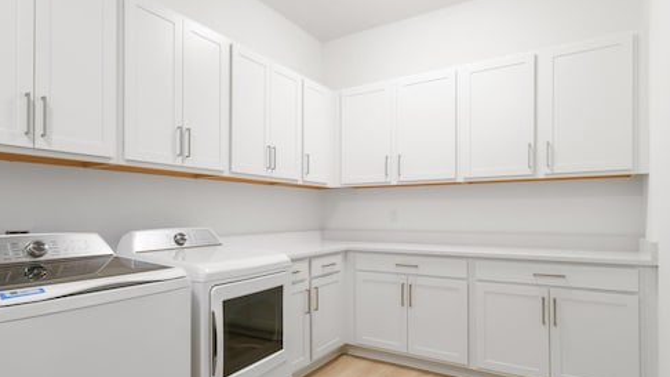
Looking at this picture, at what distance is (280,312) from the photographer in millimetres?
2199

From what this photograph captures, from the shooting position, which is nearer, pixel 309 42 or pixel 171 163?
pixel 171 163

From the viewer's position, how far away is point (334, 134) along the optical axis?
151 inches

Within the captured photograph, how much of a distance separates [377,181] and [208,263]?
202cm

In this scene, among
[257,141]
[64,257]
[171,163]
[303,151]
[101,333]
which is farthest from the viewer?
[303,151]

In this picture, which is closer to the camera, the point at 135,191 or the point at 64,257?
the point at 64,257

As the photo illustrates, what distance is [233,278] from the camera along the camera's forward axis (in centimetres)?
188

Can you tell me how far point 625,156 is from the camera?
9.16ft

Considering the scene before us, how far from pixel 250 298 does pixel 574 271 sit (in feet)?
6.68

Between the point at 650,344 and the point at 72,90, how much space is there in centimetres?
332

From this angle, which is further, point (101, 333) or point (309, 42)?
point (309, 42)

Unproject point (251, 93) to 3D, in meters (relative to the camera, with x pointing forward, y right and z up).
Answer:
(2.79, -0.59, 0.66)

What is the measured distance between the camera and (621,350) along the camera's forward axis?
98.3 inches

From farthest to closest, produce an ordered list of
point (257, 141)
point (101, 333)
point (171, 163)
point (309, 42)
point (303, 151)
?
point (309, 42), point (303, 151), point (257, 141), point (171, 163), point (101, 333)

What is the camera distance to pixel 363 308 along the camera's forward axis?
3290 millimetres

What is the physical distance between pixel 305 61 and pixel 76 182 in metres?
2.63

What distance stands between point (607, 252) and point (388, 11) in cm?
258

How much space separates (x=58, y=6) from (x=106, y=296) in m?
1.26

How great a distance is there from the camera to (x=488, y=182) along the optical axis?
3.35 metres

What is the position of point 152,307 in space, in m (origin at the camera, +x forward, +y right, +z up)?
(1.50, -0.73, -0.47)

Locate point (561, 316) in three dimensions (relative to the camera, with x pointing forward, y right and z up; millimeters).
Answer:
(2649, 1423, -820)

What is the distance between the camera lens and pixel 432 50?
3.76m

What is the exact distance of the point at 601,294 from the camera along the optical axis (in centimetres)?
257
